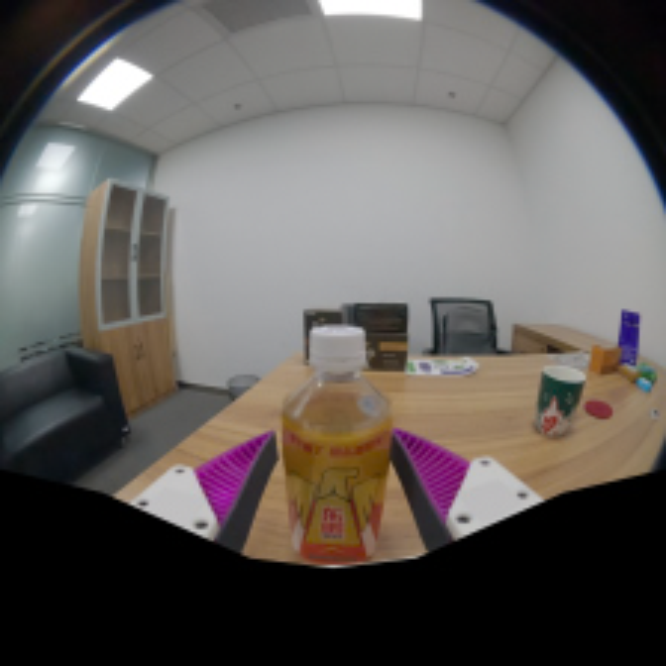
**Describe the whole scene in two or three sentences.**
This is a fisheye view of an office with white walls and a tiled ceiling with bright light panels. A gripper with purple ribbed fingers is positioned around a drink bottle with a white cap at a wooden desk, which also holds a green patterned cup and other small items. A black armchair and a tall cabinet with glass doors stand on the left, and a black office chair is behind the desk.

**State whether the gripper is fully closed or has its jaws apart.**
Jaws apart, around a bottle

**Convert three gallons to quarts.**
12 quarts

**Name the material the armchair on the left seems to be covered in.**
Black leather or faux leather

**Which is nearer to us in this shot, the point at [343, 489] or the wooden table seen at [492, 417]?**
point at [343, 489]

